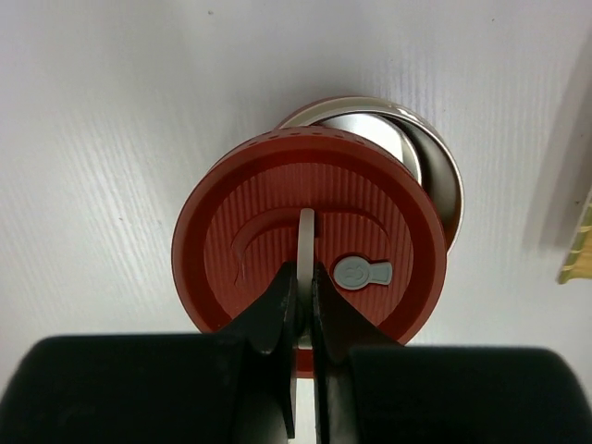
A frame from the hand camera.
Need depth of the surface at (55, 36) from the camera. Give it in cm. 19.1
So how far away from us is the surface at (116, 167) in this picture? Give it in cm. 22.0
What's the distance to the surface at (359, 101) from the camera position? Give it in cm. 18.9
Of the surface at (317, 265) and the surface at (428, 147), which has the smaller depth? surface at (317, 265)
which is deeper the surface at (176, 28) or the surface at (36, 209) surface at (36, 209)
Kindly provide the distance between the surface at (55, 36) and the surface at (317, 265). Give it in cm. 18.8
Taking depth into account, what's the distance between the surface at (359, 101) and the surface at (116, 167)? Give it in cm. 15.0
